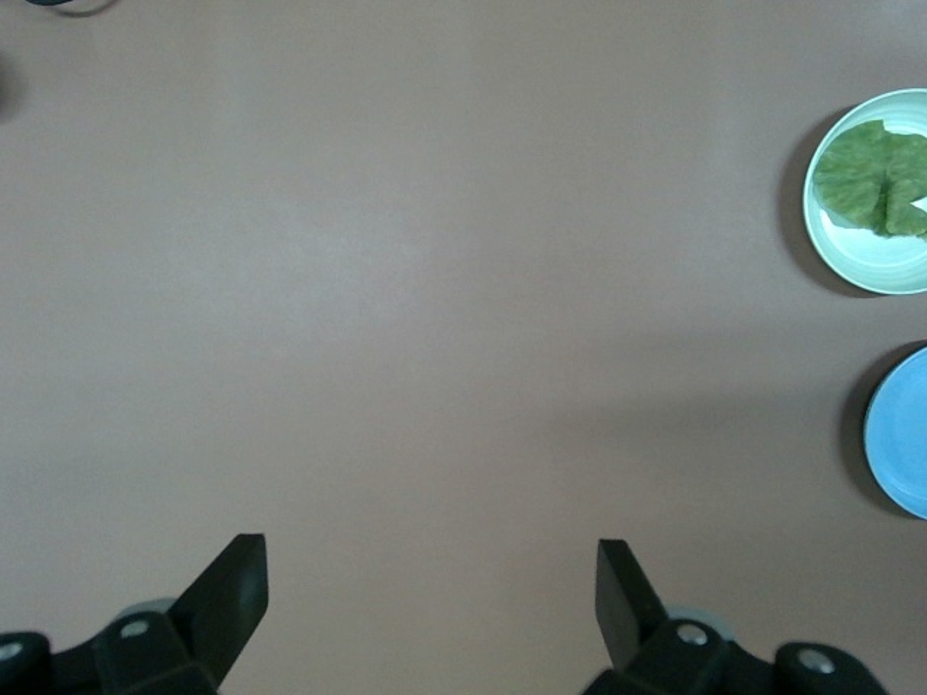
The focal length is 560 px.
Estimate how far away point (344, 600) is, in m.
0.640
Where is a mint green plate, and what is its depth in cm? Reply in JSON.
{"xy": [887, 267], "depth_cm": 57.2}
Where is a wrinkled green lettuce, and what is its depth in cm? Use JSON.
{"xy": [871, 174], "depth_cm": 55.3}
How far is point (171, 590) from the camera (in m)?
0.647
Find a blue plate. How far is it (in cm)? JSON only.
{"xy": [895, 416], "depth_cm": 58.3}
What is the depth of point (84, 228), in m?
0.611
